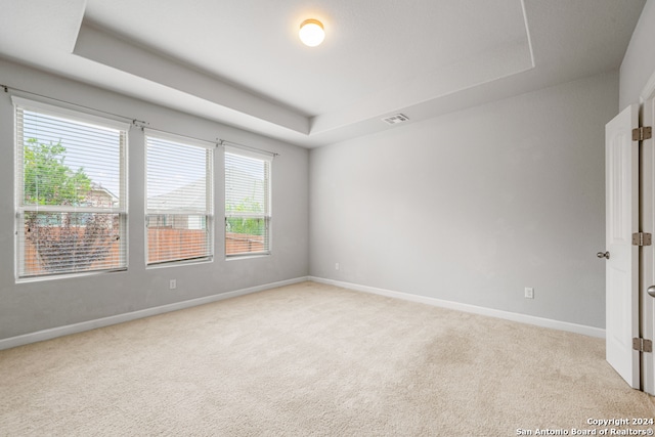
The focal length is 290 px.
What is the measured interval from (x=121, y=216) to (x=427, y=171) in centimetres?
410

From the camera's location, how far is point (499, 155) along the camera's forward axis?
358 centimetres

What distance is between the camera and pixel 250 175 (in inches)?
195

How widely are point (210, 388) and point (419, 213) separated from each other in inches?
134

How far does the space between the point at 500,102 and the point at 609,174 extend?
5.26ft

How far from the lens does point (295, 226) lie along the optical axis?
564 centimetres

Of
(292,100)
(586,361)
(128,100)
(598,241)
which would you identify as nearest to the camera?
(586,361)

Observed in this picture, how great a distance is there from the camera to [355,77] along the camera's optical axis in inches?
141

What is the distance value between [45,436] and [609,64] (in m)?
5.25

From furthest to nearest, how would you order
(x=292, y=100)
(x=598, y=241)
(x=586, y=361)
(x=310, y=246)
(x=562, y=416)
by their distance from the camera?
(x=310, y=246), (x=292, y=100), (x=598, y=241), (x=586, y=361), (x=562, y=416)

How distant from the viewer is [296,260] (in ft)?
18.6

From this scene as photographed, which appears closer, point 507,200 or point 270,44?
point 270,44

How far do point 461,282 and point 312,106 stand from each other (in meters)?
3.38

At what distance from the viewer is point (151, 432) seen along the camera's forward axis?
5.39 ft

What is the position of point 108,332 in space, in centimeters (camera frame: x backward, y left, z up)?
(-315, 239, -124)

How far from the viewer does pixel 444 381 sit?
2.17 m

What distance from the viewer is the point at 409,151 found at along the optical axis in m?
4.41

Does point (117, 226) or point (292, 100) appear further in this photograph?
point (292, 100)

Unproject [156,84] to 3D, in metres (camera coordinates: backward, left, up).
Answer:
(-3.18, 1.89, 1.48)

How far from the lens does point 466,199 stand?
3861 mm

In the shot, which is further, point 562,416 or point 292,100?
point 292,100

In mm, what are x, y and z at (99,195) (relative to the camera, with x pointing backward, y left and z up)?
(-3336, 2635, 261)

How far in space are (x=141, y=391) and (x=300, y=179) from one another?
14.0ft
